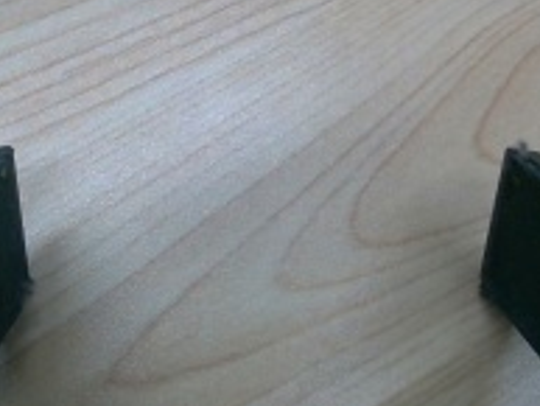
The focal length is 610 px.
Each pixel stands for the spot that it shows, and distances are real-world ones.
direct distance the spot at pixel 334,219–the spot at pixel 421,401: 32 millimeters
depth at the spot at pixel 295,404: 94 millimeters
the spot at pixel 334,219 camera range: 106 millimeters
depth of the spot at pixel 370,390: 96 millimeters
depth of the spot at pixel 421,401: 96 millimeters
